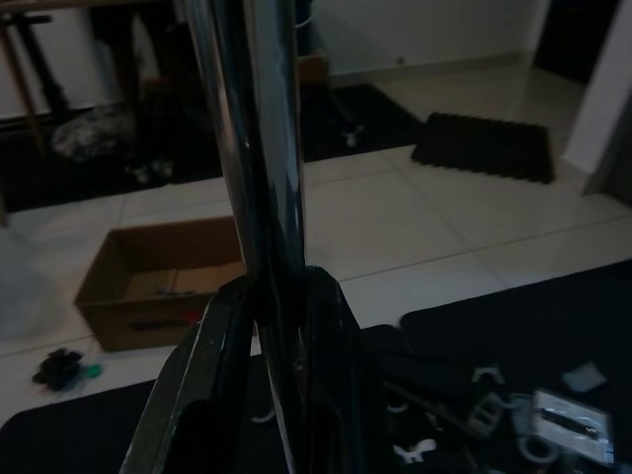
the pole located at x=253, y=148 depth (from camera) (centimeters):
7.8
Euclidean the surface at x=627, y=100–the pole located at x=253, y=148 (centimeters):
144.0
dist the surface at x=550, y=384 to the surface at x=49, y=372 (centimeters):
103.7
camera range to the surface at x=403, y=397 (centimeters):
76.7
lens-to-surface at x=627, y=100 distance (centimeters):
113.7
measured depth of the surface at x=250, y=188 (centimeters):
8.2
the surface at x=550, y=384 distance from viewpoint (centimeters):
80.2
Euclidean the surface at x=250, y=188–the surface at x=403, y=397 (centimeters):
78.1
